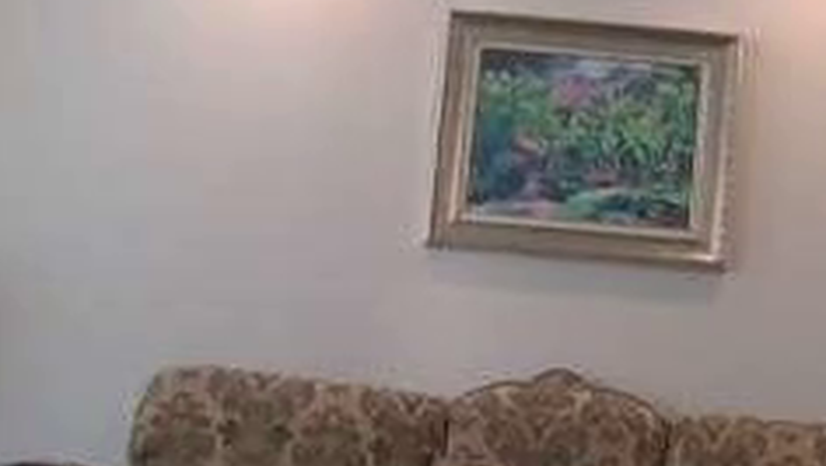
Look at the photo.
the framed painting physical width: 0.77m
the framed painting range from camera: 3.71m
